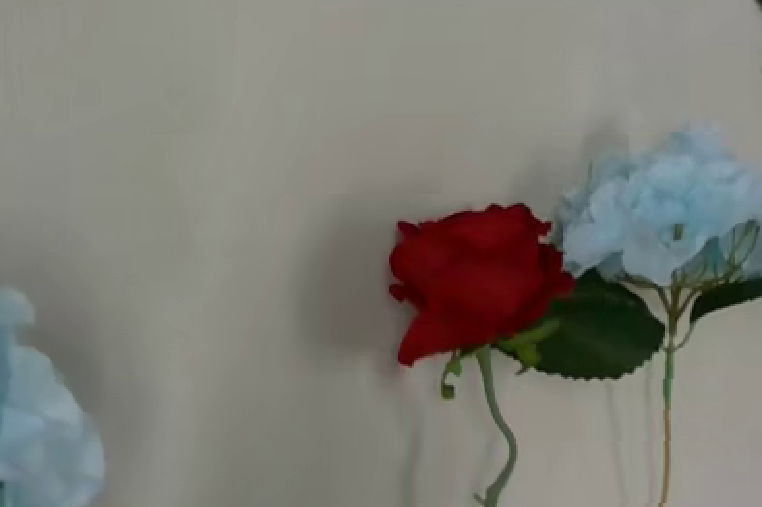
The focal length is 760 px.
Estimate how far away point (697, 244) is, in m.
0.370
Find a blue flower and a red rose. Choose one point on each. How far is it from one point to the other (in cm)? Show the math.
Blue flower: at (691, 206), depth ≈ 37.5 cm
Red rose: at (488, 275), depth ≈ 33.1 cm
Gap across the image ≈ 11.0 cm
Depth gap = 37.5 − 33.1 = 4.4 cm
Straight-line distance = √(gap across the image² + depth gap²) = √(11.0² + 4.4²) = 11.8 cm
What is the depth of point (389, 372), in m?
0.390
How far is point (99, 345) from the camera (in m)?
0.325
